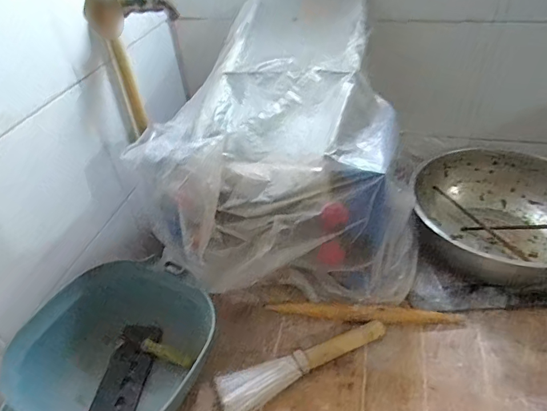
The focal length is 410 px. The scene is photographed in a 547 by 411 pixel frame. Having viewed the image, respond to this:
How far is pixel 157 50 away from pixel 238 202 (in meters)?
0.559

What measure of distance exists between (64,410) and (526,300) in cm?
67.6

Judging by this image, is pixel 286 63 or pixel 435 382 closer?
pixel 435 382

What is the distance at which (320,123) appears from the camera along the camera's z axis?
57.8cm

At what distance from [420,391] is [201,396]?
0.973 feet

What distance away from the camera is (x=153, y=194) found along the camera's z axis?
1.933ft

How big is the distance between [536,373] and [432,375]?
0.137 metres

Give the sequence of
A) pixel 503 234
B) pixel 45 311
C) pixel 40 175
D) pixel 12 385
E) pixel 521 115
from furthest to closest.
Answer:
pixel 521 115, pixel 503 234, pixel 40 175, pixel 45 311, pixel 12 385

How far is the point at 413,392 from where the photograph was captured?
544mm

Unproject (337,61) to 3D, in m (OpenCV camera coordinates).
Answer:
(0.099, -0.223, 0.631)

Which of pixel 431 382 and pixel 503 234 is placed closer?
pixel 431 382

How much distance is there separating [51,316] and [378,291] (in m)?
0.462

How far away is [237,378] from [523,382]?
382mm

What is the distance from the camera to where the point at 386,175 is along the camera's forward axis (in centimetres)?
50.3

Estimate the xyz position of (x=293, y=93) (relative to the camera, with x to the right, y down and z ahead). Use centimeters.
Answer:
(3.1, -16.9, 61.5)

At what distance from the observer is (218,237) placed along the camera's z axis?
593mm

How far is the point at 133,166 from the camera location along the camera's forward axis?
1.915ft

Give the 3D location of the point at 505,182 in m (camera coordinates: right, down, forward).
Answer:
(0.449, -0.044, 0.787)

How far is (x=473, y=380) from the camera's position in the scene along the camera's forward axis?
551mm

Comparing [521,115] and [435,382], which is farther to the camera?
[521,115]

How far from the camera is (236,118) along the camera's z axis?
605 millimetres

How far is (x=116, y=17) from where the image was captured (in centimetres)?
70.7

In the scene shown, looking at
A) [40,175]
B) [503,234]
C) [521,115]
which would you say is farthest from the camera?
[521,115]
